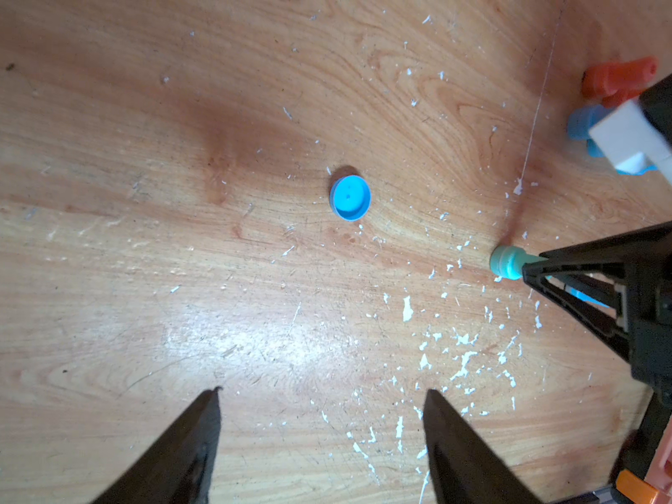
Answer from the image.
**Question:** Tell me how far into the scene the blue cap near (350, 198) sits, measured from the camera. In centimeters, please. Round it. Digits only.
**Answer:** 18

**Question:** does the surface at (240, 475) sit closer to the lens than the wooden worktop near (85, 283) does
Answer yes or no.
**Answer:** no

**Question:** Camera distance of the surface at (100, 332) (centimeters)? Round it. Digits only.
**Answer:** 14

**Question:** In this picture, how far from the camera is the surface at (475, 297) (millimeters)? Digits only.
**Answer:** 260

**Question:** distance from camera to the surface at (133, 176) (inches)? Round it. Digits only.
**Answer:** 5

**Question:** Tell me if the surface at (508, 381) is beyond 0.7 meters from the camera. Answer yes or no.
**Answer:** no

